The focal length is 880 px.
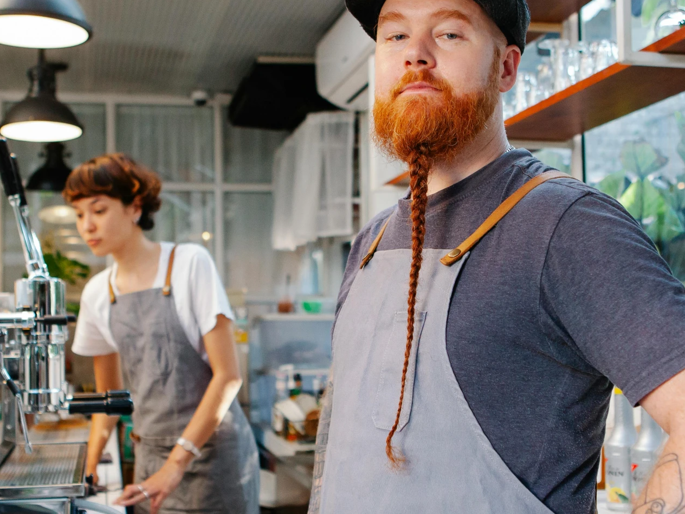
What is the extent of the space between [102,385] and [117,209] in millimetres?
590

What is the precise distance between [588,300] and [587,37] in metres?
1.90

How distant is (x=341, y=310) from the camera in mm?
1210

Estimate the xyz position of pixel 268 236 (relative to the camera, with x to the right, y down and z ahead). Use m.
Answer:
(-0.52, -0.14, 6.21)

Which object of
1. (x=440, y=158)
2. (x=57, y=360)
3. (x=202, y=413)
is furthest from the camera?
(x=202, y=413)

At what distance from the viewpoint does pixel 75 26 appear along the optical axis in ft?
8.35

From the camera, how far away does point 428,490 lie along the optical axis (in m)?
0.94

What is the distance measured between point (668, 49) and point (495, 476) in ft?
3.69

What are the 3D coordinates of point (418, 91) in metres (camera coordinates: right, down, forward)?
(0.09, -0.20, 1.07)

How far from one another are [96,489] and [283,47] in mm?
3379

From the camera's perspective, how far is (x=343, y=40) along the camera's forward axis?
14.0ft

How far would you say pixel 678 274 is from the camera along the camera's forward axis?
2189mm

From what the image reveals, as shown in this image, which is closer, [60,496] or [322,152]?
[60,496]

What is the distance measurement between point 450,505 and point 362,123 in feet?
12.5

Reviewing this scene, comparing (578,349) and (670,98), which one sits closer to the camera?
(578,349)

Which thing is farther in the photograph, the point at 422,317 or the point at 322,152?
the point at 322,152

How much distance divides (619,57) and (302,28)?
3.22 m

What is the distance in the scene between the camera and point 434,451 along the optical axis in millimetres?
945

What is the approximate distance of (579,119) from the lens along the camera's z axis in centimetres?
229

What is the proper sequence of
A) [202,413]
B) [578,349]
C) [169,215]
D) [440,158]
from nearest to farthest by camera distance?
[578,349]
[440,158]
[202,413]
[169,215]

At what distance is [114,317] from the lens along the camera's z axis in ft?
7.87

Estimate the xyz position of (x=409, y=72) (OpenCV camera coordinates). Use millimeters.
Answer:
(81, -224, 1083)

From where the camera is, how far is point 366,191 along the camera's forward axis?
4279mm
